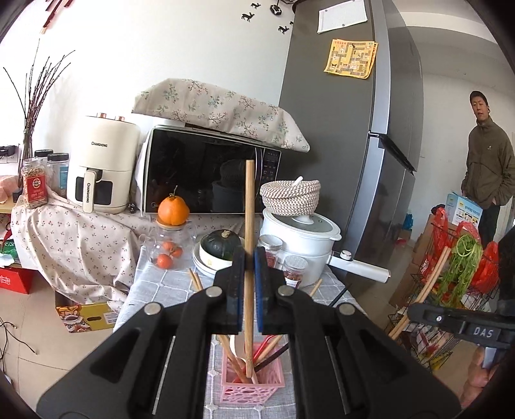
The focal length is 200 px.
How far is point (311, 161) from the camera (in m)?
0.791
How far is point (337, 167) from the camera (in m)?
0.687
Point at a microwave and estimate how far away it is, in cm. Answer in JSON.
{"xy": [201, 162], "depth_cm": 55.6}
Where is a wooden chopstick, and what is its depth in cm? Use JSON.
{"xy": [222, 341], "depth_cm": 19.9}
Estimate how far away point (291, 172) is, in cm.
88.4
